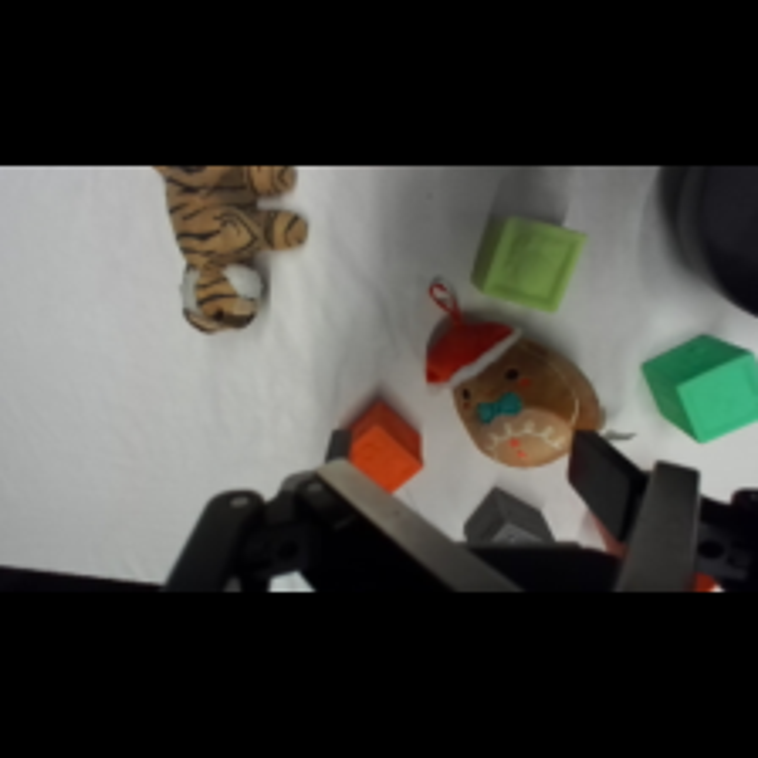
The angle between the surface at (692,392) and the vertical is 87°.
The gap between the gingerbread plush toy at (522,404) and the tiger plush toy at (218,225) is 106mm.
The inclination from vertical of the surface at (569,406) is 61°.
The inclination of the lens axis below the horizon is 71°.
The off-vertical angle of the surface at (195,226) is 70°.
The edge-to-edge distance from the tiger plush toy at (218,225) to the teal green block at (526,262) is 131mm.
